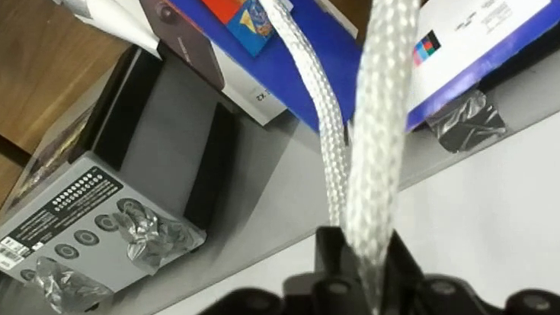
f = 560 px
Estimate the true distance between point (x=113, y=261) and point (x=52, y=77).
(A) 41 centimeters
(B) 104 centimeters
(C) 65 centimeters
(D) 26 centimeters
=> (D) 26 centimeters
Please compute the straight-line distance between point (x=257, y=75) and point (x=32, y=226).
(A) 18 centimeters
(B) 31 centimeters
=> (B) 31 centimeters
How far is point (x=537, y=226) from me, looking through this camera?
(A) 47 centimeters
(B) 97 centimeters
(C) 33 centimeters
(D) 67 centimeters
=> (C) 33 centimeters
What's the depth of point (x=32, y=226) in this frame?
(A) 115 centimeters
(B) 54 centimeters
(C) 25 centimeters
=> (B) 54 centimeters
